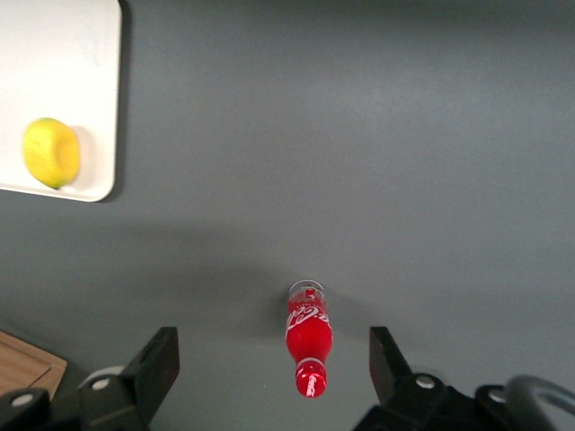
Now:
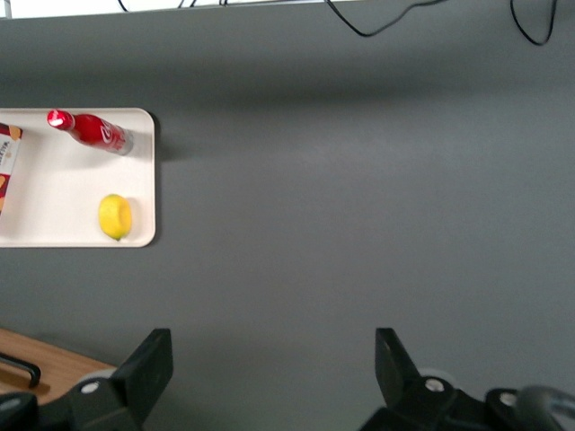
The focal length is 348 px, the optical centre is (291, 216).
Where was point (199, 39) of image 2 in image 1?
out of view
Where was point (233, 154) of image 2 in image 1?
[240, 81]
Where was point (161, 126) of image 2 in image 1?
[133, 17]
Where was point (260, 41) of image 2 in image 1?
out of view
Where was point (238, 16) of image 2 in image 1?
out of view
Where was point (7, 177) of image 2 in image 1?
out of view
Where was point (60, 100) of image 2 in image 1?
out of view
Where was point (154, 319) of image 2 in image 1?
[107, 300]
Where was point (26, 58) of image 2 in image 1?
out of view
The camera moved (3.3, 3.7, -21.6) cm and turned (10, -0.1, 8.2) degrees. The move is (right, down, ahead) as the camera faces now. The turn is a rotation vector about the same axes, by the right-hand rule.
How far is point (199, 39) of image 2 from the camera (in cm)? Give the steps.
In image 1: out of view, so can't triangulate
Depth ≈ 66.6 cm
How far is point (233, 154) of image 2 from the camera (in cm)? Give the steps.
In image 1: (240, 81)
Lens distortion: small
Without the rotation = (240, 81) rotated by (-10, 0.1, -8.2) degrees = (229, 155)
Parallax in x = 229 − 233 = -4 px, too small to triangulate
Depth ≈ 67.1 cm
